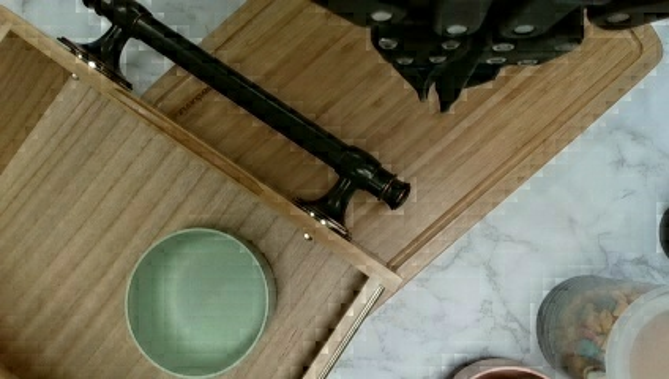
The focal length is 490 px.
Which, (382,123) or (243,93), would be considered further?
(382,123)

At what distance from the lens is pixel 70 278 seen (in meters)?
0.436

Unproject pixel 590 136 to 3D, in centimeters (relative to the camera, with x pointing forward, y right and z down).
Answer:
(44.2, 22.5, -4.3)

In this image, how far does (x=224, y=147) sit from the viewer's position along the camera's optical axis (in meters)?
0.450

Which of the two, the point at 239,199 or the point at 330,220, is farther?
the point at 239,199

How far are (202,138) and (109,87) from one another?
0.102 meters

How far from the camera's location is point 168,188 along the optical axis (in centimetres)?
43.5

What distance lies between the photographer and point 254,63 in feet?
1.503

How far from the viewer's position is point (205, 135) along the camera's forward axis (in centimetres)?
45.1

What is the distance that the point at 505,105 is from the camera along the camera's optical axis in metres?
0.438

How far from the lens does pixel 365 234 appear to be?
434mm

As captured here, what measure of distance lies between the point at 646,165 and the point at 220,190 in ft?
1.247

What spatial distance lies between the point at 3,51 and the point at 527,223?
458 millimetres

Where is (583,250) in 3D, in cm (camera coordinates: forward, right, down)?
(43.4, 21.4, 5.8)

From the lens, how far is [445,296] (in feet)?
1.448

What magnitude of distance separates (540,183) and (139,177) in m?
0.361

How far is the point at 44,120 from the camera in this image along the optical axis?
1.465 ft

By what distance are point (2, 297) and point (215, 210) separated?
211 millimetres

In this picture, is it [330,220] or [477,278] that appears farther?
[477,278]

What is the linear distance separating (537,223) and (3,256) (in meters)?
0.485

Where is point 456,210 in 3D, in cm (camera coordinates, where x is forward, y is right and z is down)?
(43.2, 10.2, 2.3)
